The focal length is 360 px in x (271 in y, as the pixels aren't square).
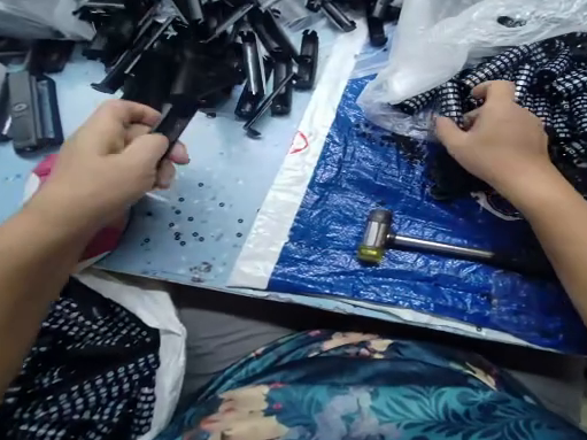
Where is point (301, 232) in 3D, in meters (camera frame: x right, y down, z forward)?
(0.010, 0.014, 0.362)

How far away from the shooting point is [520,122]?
0.236 meters

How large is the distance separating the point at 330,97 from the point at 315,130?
5.9 centimetres

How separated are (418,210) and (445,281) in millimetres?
90

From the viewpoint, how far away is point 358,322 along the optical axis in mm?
431

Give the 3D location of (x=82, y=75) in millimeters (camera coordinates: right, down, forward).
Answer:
(-248, -228, 435)

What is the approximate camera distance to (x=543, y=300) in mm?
329

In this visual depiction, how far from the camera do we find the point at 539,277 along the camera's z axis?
1.094 ft

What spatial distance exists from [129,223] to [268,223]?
0.455 feet

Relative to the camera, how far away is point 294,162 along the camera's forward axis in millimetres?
369

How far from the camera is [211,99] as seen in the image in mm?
401

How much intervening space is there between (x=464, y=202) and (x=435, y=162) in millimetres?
64

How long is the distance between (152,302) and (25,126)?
0.892 feet

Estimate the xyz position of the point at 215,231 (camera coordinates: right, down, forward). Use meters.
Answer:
(-0.073, 0.012, 0.381)

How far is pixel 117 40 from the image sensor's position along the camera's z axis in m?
0.358

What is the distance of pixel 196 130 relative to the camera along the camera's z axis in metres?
0.403

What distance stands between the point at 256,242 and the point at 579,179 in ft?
1.159

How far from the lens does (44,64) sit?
44.5 centimetres
